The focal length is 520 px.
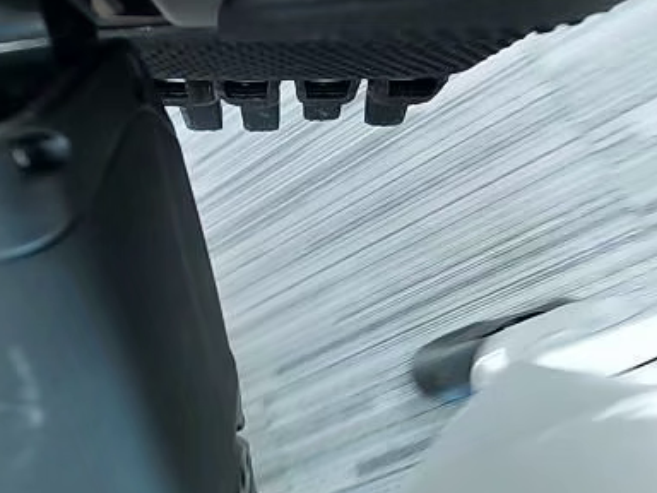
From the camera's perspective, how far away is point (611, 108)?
593mm

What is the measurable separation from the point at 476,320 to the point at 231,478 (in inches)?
23.19

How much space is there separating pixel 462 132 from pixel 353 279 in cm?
23.3

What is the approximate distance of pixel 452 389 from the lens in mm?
590

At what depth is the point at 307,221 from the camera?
2.388 ft

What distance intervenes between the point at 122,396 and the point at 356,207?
65.8 cm

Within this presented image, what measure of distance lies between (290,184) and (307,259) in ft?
0.376

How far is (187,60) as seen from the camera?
0.226 feet

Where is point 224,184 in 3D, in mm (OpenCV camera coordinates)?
(-162, -97, 793)

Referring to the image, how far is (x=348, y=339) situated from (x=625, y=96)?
428mm

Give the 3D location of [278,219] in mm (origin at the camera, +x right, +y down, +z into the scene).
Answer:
(-74, -39, 747)

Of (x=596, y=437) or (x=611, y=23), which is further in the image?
(x=611, y=23)

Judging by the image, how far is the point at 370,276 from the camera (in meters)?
0.681

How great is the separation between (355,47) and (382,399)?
2.074 feet

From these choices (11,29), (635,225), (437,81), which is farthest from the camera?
(635,225)

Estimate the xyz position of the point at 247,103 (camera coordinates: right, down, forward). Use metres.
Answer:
(-0.017, -0.030, 0.107)

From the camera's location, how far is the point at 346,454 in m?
0.665

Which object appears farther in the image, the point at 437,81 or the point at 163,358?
the point at 437,81

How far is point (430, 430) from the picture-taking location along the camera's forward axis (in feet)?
2.063

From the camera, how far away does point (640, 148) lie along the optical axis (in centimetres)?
57.7

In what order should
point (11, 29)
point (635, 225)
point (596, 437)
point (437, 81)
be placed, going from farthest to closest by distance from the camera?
point (635, 225) > point (596, 437) > point (437, 81) > point (11, 29)

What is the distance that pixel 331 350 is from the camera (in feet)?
2.263

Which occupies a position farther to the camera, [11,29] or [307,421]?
[307,421]
